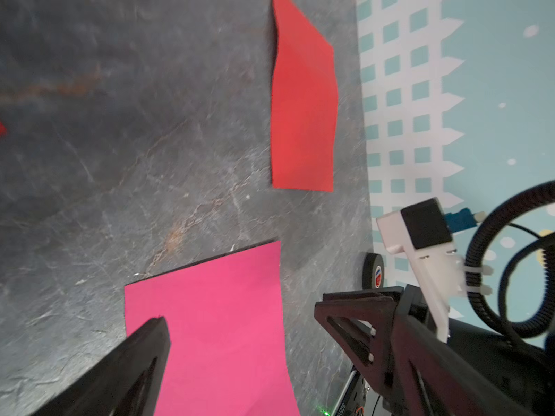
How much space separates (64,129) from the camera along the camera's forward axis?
0.120 meters

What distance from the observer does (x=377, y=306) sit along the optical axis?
0.195 m

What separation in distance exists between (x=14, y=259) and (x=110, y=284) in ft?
0.142

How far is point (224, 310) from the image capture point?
0.203m

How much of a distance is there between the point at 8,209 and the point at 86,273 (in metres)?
0.044

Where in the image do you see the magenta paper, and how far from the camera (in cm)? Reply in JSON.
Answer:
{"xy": [213, 324], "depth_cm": 19.5}

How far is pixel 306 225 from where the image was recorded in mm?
305

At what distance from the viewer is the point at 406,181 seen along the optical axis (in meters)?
0.518

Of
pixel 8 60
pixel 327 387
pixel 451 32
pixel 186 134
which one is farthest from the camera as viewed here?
pixel 451 32

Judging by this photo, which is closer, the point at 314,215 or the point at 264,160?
the point at 264,160

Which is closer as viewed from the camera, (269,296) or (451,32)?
(269,296)

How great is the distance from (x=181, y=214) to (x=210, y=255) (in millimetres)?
41

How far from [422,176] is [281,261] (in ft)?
1.317

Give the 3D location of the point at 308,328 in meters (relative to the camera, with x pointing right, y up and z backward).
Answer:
(0.041, -0.149, -0.311)

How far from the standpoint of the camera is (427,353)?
2.96 inches

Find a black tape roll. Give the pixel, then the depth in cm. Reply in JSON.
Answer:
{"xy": [375, 275], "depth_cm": 47.4}

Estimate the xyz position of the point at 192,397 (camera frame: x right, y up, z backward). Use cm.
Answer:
(-6.5, -13.6, -18.1)

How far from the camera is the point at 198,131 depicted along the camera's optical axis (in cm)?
18.1

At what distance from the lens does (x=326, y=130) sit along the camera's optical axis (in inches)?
13.33
